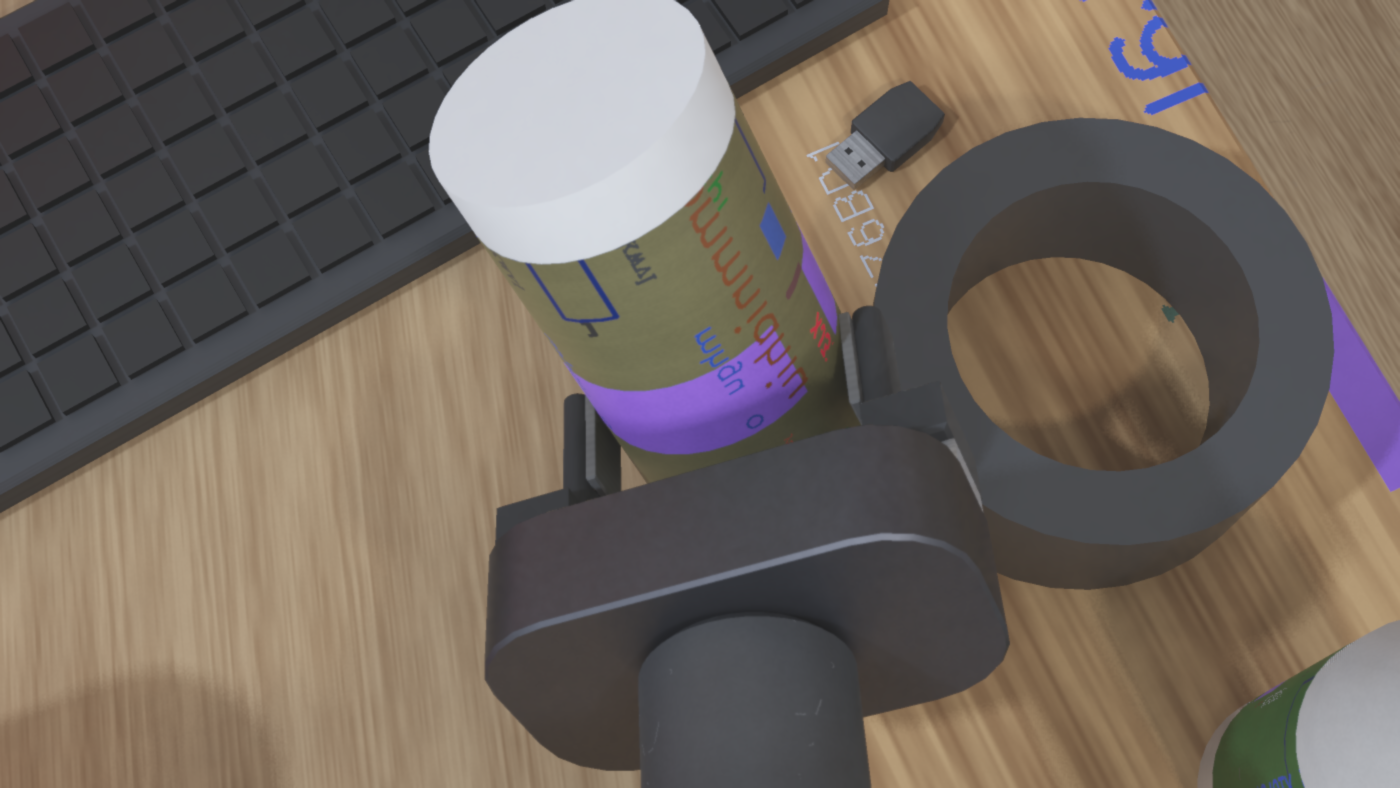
- Which of the USB stick seen at (886, 134) and the bottle seen at (645, 233) is at the greater distance from the camera?
- The USB stick.
- Which of the point at (761, 522) and the point at (1286, 294) is at the greater distance from the camera?
- The point at (1286, 294).
- Which of the point at (424, 17) and the point at (549, 88) is at the greater distance from the camera?
- The point at (424, 17).
- What's the distance from my viewpoint to the point at (12, 97), in cm?
- 49.4 centimeters.
